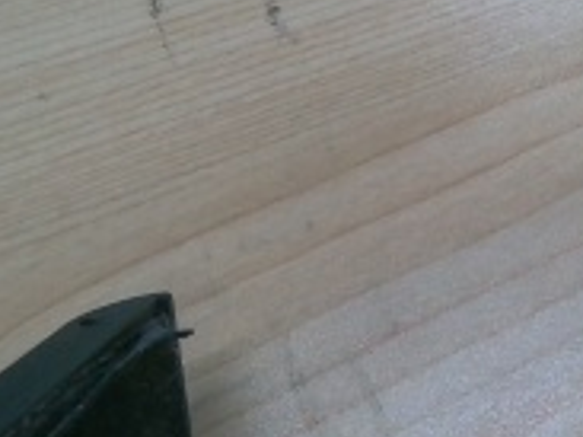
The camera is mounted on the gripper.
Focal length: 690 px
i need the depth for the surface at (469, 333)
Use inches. About 3.9 in.
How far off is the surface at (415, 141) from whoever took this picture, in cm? About 11.9 cm.
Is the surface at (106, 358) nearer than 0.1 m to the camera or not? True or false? True.
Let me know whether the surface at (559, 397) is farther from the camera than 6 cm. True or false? True.
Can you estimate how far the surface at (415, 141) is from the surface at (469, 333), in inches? About 1.4 in.
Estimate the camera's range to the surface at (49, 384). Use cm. About 6.8 cm.
